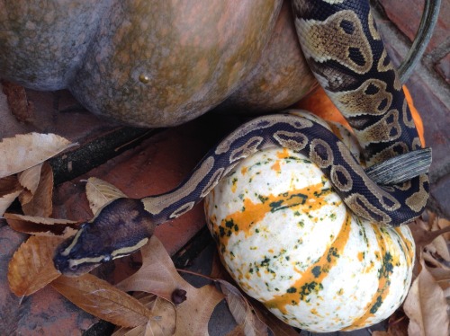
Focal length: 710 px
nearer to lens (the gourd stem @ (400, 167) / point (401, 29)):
the gourd stem @ (400, 167)
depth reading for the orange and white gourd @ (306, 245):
31.0 centimeters
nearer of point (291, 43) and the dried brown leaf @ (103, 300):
the dried brown leaf @ (103, 300)
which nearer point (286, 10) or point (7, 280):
point (7, 280)
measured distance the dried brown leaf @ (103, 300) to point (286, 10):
15.4 centimeters
